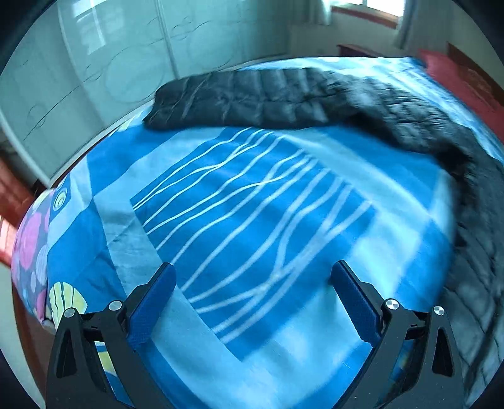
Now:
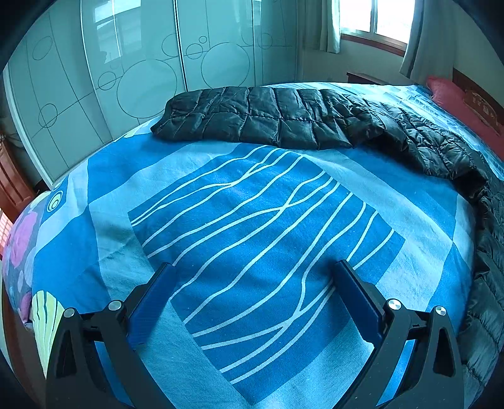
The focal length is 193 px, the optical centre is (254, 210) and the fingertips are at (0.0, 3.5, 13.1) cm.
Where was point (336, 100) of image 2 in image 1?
[318, 78]
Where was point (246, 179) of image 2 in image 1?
[231, 160]
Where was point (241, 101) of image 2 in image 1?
[225, 86]
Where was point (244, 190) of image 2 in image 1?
[230, 171]
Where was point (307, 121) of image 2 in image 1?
[288, 102]
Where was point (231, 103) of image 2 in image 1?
[215, 90]
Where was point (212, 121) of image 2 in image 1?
[198, 108]
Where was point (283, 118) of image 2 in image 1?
[265, 100]
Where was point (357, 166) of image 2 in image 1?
[334, 143]
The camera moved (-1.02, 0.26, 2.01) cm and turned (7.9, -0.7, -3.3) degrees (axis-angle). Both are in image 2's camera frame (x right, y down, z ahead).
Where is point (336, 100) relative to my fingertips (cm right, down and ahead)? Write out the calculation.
Match in image 1: (318, 78)
Lens distortion: too large to triangulate
Depth ≈ 21.1 cm
Right of the camera ≈ 11.0 cm
Down from the camera ≈ -14.9 cm
Offset = (right, down, depth) - fingertips = (11.0, -14.9, 21.1) - (0.0, 3.5, 13.1) = (11.0, -18.4, 8.0) cm
Would the fingertips close on that exact spot? no
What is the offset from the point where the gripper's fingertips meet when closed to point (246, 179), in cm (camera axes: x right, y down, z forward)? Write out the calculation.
Match in image 1: (231, 160)
Lens distortion: too large to triangulate
Depth ≈ 14.8 cm
Right of the camera = (x - centre x) * depth / focal length = (246 - 254) * 14.8 / 193 = -0.6 cm
Down from the camera = (y - centre y) * depth / focal length = (179 - 210) * 14.8 / 193 = -2.4 cm
Offset = (right, down, depth) - fingertips = (-0.6, -2.4, 14.8) - (0.0, 3.5, 13.1) = (-0.6, -5.9, 1.7) cm
Would the fingertips close on that exact spot? no
